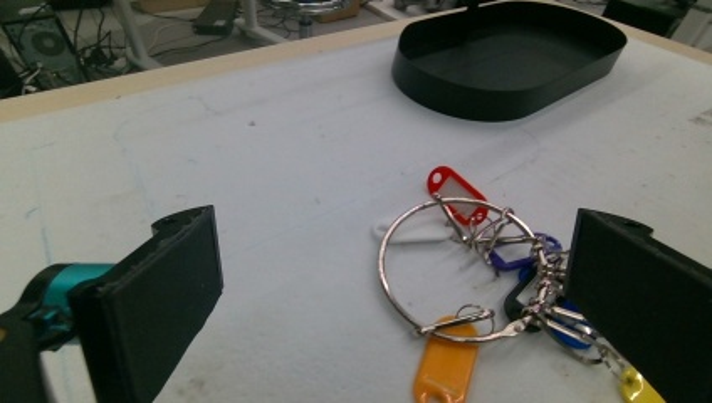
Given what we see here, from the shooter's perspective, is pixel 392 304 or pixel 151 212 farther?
pixel 151 212

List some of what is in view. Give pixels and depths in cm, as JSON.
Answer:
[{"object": "red tag", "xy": [454, 190], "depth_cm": 23.2}, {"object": "orange tag", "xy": [445, 366], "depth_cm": 16.4}, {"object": "white tag", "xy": [412, 232], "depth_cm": 21.9}]

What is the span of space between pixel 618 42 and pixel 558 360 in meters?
0.40

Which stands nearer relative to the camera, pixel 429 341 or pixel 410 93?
pixel 429 341

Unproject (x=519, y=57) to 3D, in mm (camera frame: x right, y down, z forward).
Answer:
(186, -164, 413)

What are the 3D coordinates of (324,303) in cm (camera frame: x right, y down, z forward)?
(-1.6, 5.1, 18.5)

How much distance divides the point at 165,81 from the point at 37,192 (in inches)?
5.95

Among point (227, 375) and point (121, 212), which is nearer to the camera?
point (227, 375)

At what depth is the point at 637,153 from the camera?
29.3 cm

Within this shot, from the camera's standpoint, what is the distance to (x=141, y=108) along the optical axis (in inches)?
11.75

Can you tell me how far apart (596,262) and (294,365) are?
0.422 ft

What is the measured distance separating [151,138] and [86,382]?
0.18 m

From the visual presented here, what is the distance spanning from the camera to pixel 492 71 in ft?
1.25

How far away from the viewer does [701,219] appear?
244 mm

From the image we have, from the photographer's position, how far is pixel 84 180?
0.24 meters

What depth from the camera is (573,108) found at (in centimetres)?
34.0

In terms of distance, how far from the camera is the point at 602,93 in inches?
14.38

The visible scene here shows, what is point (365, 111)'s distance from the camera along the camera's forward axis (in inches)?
12.38
